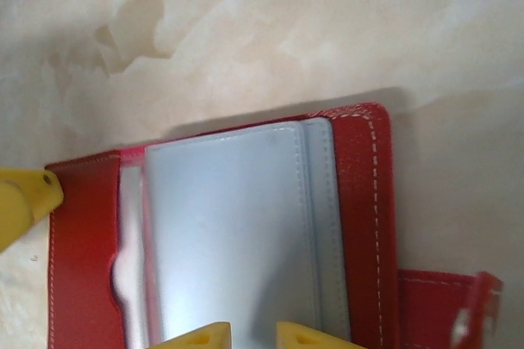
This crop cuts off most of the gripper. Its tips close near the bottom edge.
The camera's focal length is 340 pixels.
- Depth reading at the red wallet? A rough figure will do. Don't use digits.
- Eight centimetres.
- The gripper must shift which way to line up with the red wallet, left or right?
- Right.
